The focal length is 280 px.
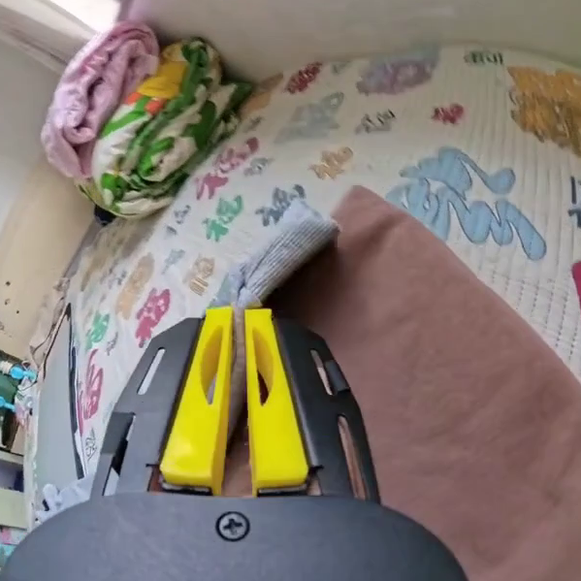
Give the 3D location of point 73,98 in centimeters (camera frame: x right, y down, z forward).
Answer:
(-65.7, -65.9, 59.0)

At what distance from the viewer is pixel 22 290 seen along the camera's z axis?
1.48 m

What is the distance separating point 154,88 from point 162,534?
1.02 m

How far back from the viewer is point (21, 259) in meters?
1.43

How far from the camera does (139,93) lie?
0.66 m

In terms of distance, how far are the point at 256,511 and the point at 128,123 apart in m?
0.98

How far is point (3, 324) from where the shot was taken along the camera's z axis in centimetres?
141.7

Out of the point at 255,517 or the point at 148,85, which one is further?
the point at 148,85

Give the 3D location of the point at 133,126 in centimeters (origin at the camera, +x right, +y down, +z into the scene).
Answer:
(-45.8, -52.7, 68.4)

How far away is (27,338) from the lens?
1574 mm

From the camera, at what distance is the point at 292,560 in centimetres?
3.6

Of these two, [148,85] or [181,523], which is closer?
[181,523]

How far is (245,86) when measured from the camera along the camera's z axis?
82.6cm

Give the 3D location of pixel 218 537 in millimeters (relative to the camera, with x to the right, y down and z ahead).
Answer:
(-11, 47, 37)

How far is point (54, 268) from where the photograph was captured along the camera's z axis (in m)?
1.62

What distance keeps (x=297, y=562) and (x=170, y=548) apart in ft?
0.08

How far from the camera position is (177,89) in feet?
2.31

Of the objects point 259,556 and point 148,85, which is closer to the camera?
point 259,556

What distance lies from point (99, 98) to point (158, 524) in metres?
1.06

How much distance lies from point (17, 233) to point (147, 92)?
1707mm

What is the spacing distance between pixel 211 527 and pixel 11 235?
2.44m
